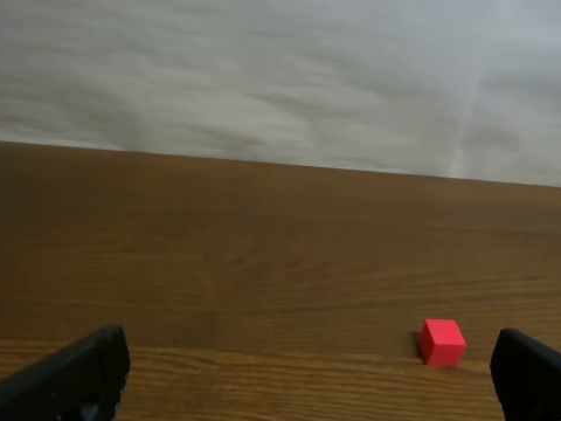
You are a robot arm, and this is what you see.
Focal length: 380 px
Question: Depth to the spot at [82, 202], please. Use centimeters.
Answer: 50.8 cm

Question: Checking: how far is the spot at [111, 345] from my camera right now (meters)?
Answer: 0.095 m

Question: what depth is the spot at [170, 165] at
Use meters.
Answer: 0.624 m

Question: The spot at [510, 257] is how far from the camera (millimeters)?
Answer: 444 mm

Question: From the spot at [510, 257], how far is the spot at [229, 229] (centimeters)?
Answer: 34.5 cm

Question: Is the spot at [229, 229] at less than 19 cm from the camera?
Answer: No

